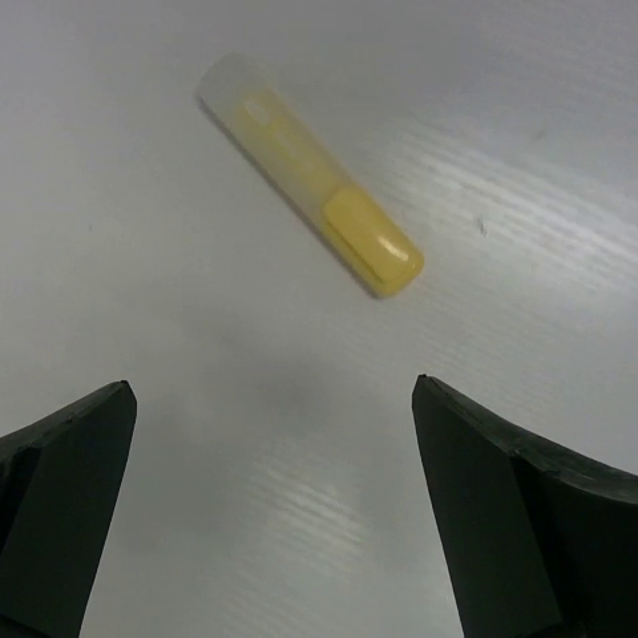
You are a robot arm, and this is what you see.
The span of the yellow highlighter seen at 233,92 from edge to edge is 23 millimeters.
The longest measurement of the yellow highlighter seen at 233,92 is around 122 millimeters.
